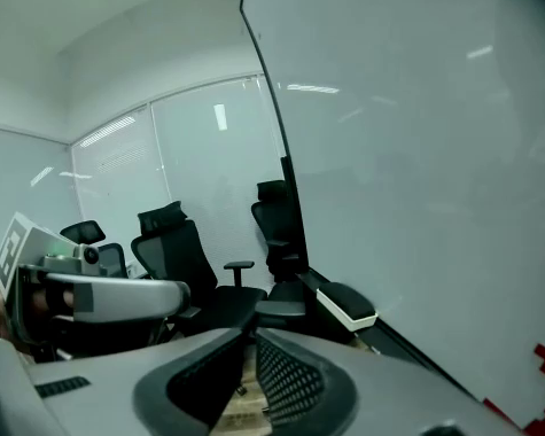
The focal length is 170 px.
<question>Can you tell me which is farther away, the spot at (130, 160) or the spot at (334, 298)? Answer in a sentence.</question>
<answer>It's the spot at (130, 160).</answer>
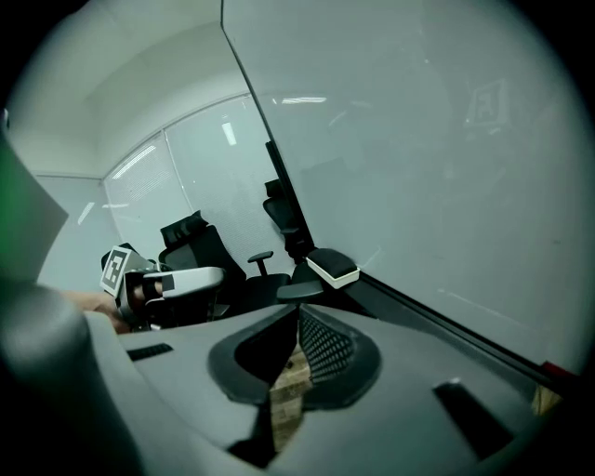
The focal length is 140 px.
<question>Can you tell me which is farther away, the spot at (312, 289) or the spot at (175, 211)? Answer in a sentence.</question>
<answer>It's the spot at (175, 211).</answer>
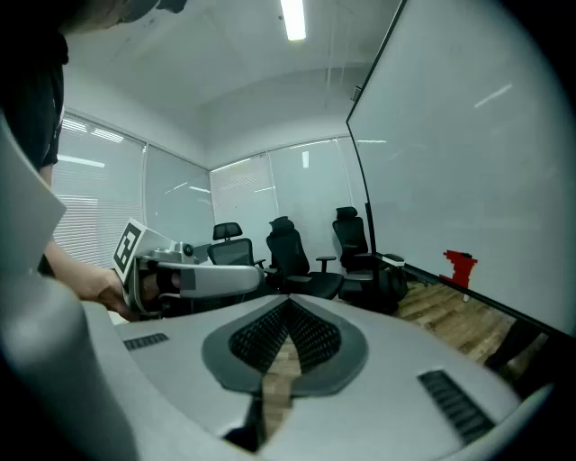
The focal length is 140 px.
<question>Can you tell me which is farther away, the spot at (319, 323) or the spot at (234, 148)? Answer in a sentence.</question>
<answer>It's the spot at (234, 148).</answer>
